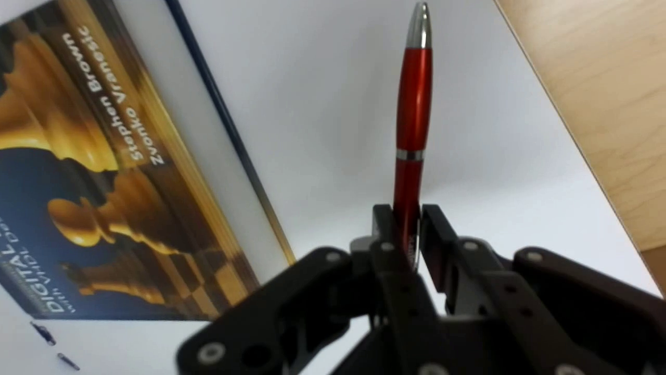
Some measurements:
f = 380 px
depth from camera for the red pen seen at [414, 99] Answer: About 5.5 inches.
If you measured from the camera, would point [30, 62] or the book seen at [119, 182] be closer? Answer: Point [30, 62].
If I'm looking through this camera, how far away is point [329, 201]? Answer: About 8.7 inches.
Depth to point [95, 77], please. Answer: About 6.7 inches.
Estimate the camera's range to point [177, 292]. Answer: About 9.4 inches.
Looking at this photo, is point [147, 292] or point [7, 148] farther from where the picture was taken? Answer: Point [147, 292].
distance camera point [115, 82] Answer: About 6.7 inches.
